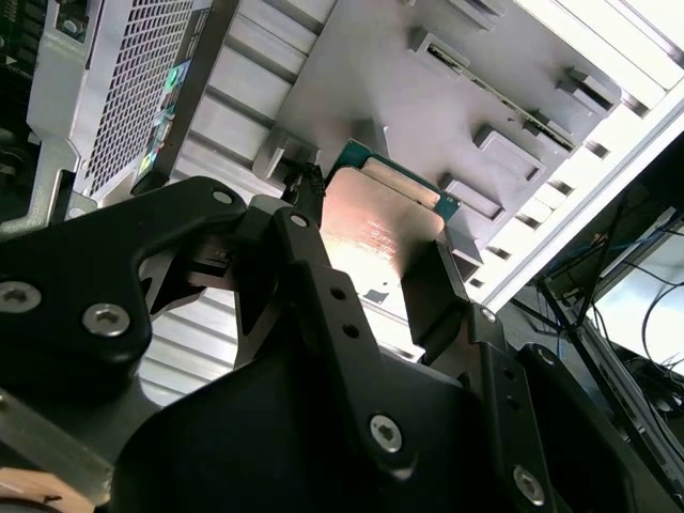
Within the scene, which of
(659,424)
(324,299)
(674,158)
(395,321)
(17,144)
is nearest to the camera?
(324,299)

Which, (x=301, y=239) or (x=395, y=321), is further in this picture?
(x=395, y=321)

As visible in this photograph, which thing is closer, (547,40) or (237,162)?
(547,40)

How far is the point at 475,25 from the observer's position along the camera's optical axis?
0.954 ft

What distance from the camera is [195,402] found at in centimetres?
6.3

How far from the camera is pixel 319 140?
339 mm

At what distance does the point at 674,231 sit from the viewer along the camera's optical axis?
113.1cm

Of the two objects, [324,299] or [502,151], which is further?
[502,151]

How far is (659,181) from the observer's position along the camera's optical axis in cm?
108.0

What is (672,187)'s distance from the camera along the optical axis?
1041 mm

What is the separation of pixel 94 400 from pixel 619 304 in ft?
5.215

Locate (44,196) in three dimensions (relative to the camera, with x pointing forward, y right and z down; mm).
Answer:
(203, -143, -28)

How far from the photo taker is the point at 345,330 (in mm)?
83

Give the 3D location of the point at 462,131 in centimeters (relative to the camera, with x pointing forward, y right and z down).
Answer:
(33.3, 9.6, -9.6)

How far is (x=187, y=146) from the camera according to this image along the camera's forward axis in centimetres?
34.7

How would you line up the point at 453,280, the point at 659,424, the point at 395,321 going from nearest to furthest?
1. the point at 453,280
2. the point at 395,321
3. the point at 659,424

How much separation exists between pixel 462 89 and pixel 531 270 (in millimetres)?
198

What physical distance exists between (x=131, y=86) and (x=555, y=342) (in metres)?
1.756

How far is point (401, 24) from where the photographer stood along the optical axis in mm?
292

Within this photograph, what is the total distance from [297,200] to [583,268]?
4.677 ft

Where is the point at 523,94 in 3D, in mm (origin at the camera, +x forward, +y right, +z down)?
(317, 137, -119)

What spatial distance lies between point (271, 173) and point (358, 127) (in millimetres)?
78
